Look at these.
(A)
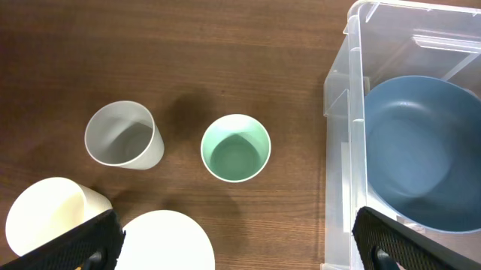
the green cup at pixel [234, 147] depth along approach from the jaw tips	23.5 centimetres
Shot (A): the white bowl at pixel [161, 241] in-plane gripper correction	9.9 centimetres left, then 18.3 centimetres down
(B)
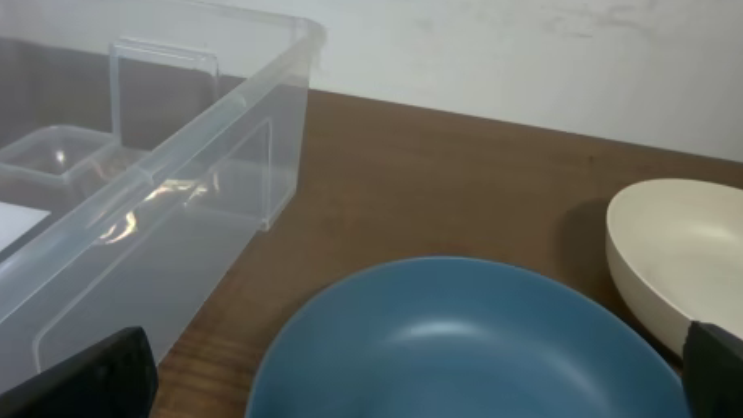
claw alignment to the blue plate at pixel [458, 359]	3.0 centimetres right, then 16.2 centimetres down
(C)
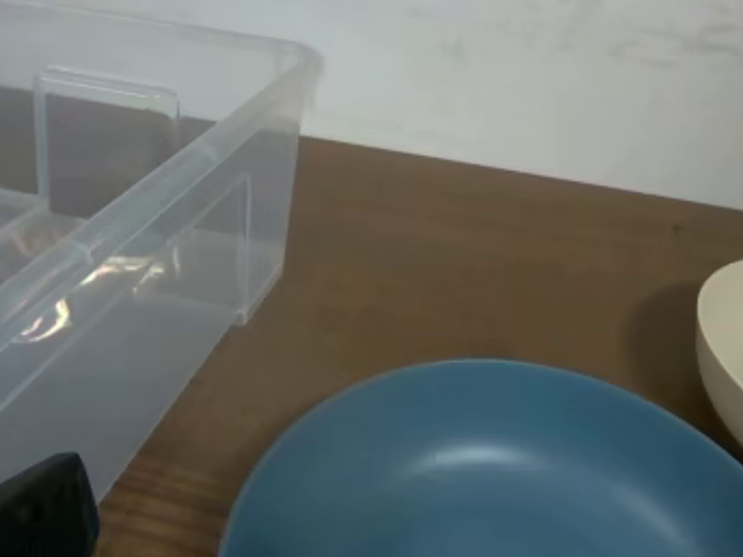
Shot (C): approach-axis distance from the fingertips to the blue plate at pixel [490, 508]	15.6 centimetres
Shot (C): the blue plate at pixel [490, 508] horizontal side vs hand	Right
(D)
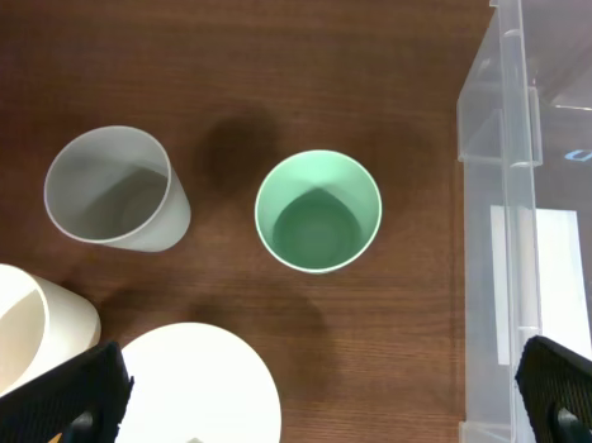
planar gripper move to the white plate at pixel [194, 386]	9.5 centimetres left, then 16.6 centimetres down
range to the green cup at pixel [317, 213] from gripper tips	23.8 centimetres
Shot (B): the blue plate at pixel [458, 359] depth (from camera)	30.9 centimetres
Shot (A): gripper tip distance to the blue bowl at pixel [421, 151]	37.4 centimetres
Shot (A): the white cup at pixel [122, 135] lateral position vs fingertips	16.2 centimetres left
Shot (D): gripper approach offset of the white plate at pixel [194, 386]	13.8 centimetres
